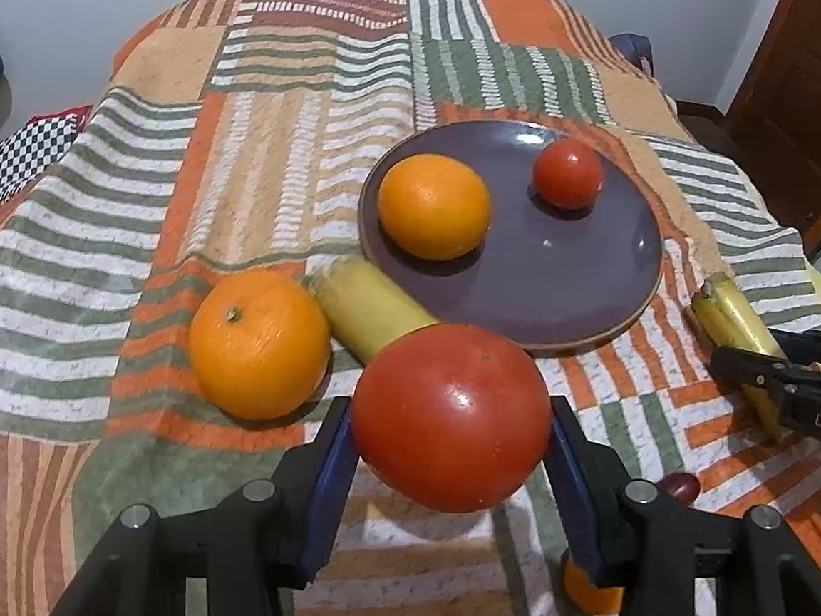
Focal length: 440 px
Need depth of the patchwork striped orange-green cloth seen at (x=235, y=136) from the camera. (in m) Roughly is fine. Roughly 0.30 metres.
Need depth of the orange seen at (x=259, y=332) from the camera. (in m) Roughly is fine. Roughly 0.16 metres.
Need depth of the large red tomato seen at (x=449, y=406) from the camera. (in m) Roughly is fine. Roughly 0.09 metres.
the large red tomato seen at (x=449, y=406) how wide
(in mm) Around 45 millimetres across.
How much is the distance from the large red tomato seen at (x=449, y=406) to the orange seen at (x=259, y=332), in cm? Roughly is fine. Around 11 centimetres.
